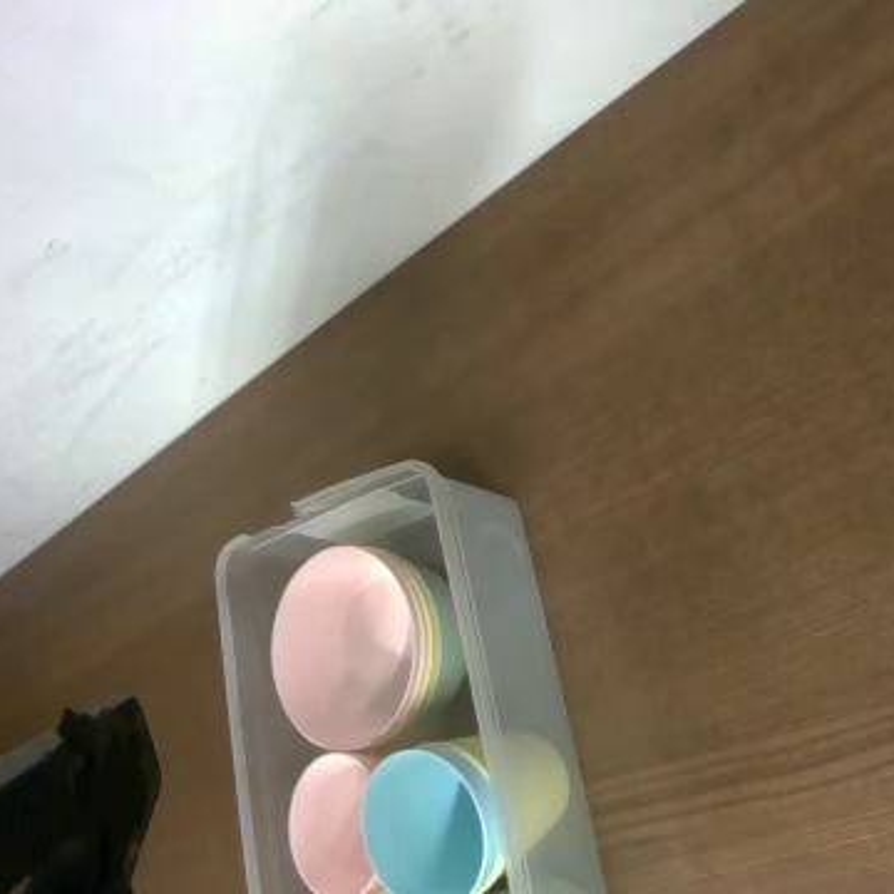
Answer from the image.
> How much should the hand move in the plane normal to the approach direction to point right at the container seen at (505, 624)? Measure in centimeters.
Left: 2.2 centimeters and down: 20.4 centimeters
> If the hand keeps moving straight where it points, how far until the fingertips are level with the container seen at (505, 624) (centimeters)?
Approximately 29.1 centimeters
